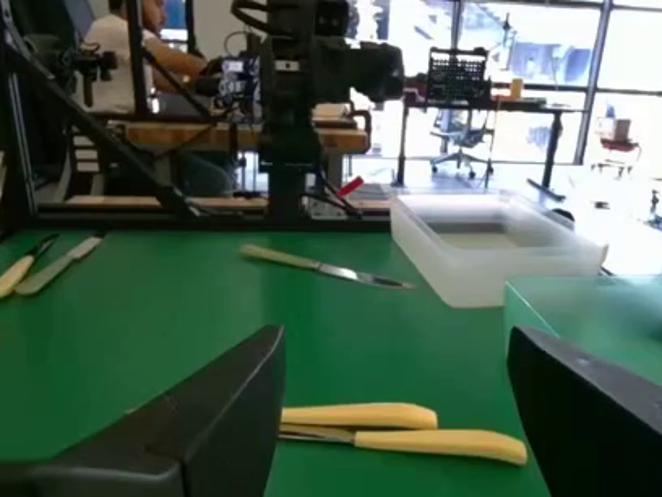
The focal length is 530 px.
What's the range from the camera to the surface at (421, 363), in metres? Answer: That's 0.436 metres.
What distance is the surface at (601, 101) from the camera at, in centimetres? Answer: Its depth is about 400.3 centimetres.
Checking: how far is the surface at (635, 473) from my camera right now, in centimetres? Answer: Approximately 6.6 centimetres.
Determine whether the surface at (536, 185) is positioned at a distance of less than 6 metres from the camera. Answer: yep
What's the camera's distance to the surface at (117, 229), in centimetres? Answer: 75.9 centimetres or so.
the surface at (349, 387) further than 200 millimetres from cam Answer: yep
